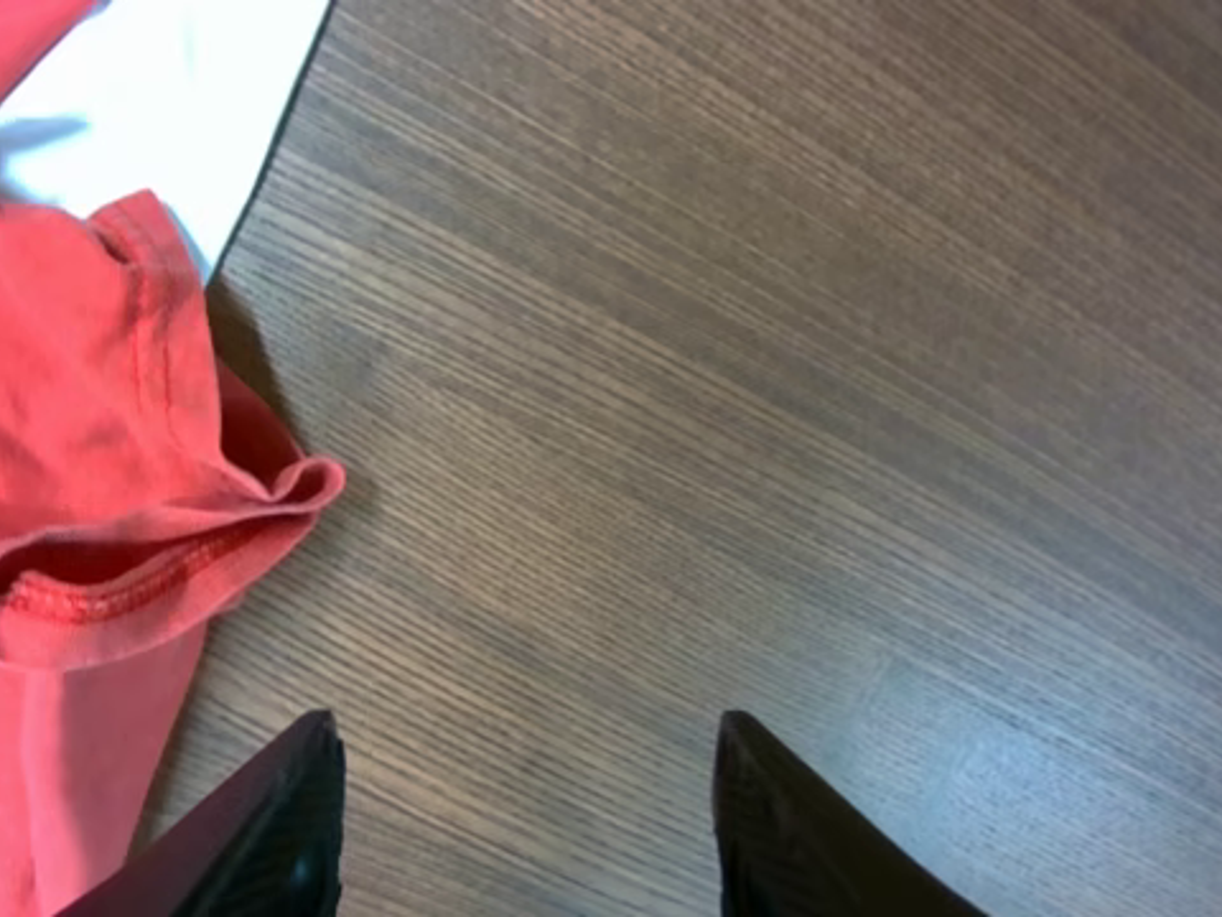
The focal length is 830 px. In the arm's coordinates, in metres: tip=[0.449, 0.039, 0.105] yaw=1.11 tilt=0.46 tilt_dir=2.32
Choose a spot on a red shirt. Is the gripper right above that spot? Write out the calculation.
Red shirt: pixel (16, 485)
Going straight down, the gripper lands at: (453, 579)
Gap right in the picture ≈ -0.097 m
Gap up in the picture ≈ 0.024 m
Picture right, in the arm's axes = (cos(yaw), sin(yaw)) = (cos(1.11), sin(1.11)) = (0.445, 0.896)
Picture up, in the arm's axes = (-sin(yaw), cos(yaw)) = (-0.896, 0.445)
Move = gap right * picture right + gap up * picture up = -0.097 * (0.445, 0.896) + 0.024 * (-0.896, 0.445) = (-0.065, -0.076) m
Goal = tip + move = (0.449, 0.039) + (-0.065, -0.076) = (0.384, -0.037) m
Length of the move = sqrt((-0.065)^2 + (-0.076)^2) = 0.100 m
Lined up (within 0.02 m)? 0.100 >= 0.02, so no
